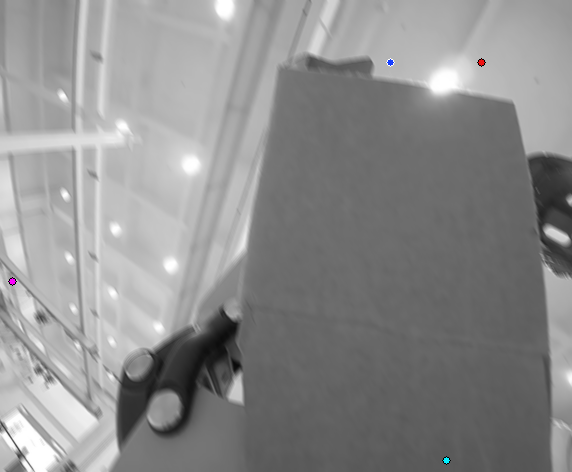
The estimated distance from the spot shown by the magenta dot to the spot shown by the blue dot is 870 cm.
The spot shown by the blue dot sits 328 cm from the camera.
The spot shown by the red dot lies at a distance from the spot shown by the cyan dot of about 425 cm.
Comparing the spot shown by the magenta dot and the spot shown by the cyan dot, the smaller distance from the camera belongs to the spot shown by the cyan dot.
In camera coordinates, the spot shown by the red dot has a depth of 290 cm.
